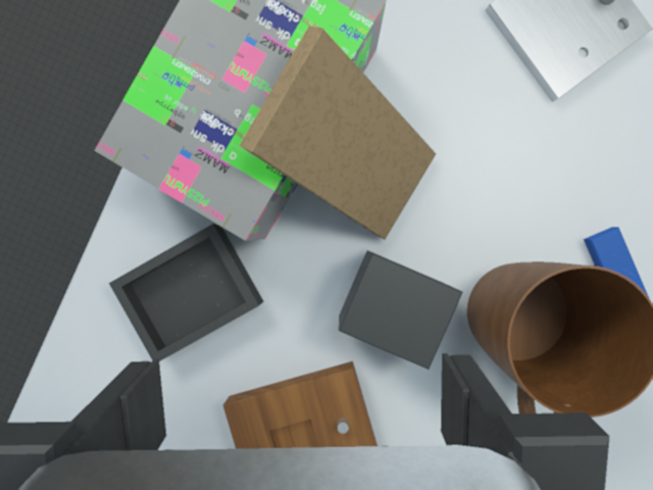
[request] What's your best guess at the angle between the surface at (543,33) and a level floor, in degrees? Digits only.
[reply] 0
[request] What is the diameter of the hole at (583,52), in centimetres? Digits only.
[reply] 0.7
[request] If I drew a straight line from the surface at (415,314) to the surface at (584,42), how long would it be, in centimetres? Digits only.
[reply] 19.7
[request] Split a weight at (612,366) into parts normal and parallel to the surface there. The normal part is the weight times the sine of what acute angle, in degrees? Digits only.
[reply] 1
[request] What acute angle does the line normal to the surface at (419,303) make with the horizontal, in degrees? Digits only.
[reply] 90
